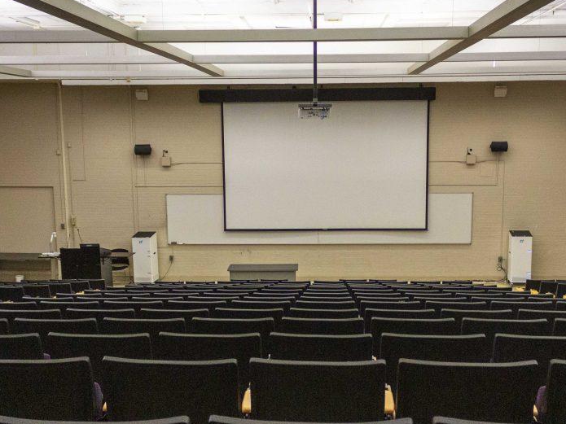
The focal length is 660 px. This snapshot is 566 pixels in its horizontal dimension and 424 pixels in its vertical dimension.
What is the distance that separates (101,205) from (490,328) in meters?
12.2

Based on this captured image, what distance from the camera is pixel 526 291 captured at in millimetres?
9266

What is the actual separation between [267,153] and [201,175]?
1.60 metres

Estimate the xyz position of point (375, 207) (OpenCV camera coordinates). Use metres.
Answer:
(2.12, -0.11, 15.10)

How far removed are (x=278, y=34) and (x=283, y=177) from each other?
812cm

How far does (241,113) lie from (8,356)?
1170 cm

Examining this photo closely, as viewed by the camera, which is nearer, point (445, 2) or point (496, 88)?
point (445, 2)

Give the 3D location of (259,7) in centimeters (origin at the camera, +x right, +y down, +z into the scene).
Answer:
(-35, -310, 1034)

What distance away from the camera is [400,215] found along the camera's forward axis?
15082 mm

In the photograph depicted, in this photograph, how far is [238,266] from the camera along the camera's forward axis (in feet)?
48.7

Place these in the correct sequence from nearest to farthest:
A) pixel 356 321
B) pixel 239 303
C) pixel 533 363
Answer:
pixel 533 363 < pixel 356 321 < pixel 239 303

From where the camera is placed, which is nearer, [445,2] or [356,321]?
[356,321]

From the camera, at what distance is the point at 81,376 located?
123 inches

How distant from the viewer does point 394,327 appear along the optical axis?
454cm

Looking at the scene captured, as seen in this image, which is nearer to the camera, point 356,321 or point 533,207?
point 356,321

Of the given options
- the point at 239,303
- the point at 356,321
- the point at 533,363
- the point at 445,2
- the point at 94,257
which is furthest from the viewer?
the point at 94,257

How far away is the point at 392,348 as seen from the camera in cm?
390

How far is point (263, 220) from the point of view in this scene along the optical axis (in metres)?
15.3

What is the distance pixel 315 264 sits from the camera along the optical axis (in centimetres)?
1539

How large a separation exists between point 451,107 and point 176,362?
42.4 ft

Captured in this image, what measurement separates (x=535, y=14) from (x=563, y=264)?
6635 millimetres

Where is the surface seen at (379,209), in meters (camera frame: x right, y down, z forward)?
(2.21, -0.05, 15.09)

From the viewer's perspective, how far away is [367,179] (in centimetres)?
1505
